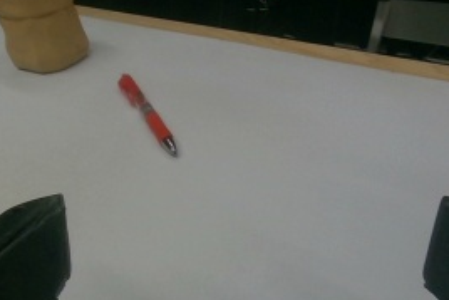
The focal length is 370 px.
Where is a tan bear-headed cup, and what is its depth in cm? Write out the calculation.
Pixel: (37, 17)
Opposite edges: (6, 37), (76, 13)
Size in the image = √((76 - 6)² + (37 - 13)²) = 74 px
True size ≈ 7.4 cm
Distance = focal length · true size / size in the image = 370 · 7.4 / 74 = 37.0 cm
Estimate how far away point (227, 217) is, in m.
0.219
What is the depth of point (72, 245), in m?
0.205
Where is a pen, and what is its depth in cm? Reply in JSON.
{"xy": [126, 84], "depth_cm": 34.2}
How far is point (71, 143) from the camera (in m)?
0.284
